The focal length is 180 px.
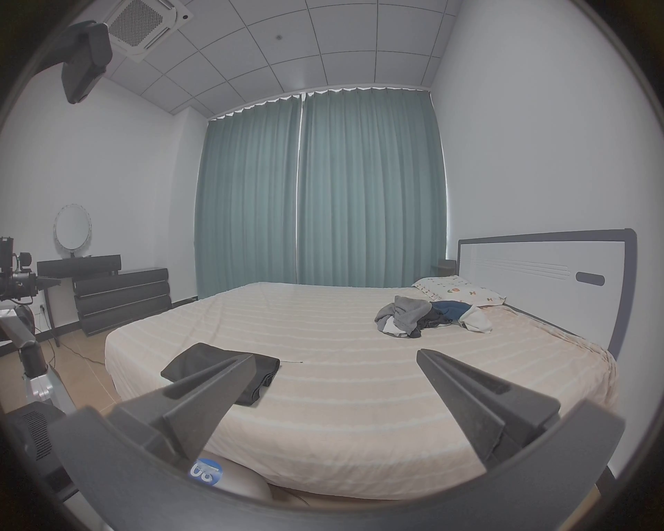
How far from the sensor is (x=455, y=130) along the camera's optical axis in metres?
1.315

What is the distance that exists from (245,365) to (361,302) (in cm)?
112.9

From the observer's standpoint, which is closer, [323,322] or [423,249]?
[323,322]

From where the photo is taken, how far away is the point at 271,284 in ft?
5.543

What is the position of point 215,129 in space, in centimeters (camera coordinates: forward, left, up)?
(205.5, 181.6, 211.5)

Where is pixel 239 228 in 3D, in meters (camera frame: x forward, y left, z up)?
(2.129, 1.184, 0.478)

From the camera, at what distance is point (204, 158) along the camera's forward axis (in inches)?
83.20

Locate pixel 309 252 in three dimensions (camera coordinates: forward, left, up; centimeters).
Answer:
(202.2, 26.0, 14.7)

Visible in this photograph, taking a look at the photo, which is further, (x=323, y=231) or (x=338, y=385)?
(x=323, y=231)

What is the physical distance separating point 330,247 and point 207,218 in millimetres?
1825

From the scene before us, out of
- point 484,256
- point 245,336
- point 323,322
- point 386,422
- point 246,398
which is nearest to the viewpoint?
point 386,422

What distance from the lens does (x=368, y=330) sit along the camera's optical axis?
0.736 m

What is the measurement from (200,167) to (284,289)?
2415 mm

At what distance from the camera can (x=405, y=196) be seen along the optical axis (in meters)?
1.808

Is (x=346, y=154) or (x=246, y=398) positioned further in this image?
(x=346, y=154)

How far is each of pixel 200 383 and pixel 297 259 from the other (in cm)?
203.0

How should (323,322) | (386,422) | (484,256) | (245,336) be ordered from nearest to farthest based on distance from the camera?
(386,422), (245,336), (323,322), (484,256)

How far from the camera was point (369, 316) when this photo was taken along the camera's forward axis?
0.911 meters

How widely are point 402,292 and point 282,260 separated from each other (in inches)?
54.38

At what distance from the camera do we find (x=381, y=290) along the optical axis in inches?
60.17

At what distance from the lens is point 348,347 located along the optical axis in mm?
601

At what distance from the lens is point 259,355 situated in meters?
0.499

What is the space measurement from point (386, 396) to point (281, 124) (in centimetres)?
275.8
